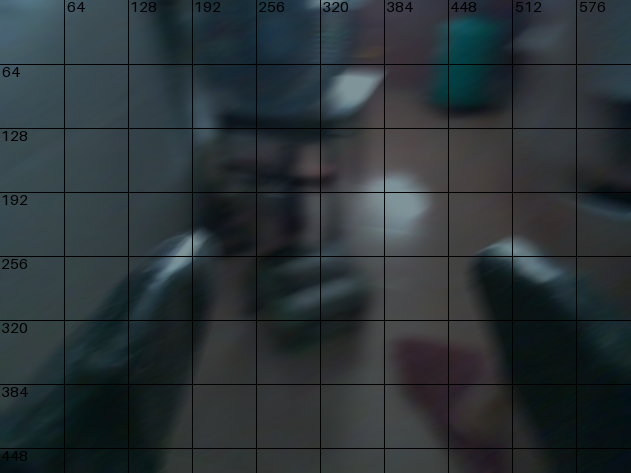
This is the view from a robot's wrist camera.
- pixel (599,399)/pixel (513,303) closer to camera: pixel (599,399)
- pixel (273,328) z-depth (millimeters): 944
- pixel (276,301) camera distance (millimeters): 866
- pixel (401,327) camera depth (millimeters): 953
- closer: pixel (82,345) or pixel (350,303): pixel (82,345)
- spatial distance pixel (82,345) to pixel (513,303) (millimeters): 79
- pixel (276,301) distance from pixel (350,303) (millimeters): 157
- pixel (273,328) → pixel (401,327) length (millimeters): 297
